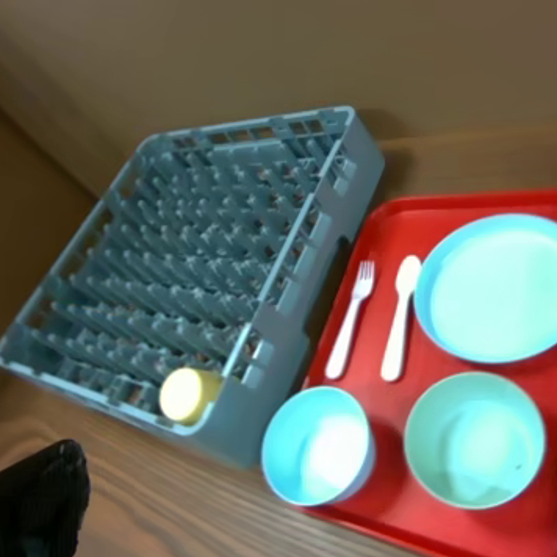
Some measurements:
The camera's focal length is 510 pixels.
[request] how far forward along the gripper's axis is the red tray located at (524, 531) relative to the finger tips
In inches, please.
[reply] 8.8 inches in the pointing direction.
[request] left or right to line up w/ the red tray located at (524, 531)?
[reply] Should be right.
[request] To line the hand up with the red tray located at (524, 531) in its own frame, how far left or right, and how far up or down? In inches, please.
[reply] Shift 6.3 inches right and 11.5 inches down.
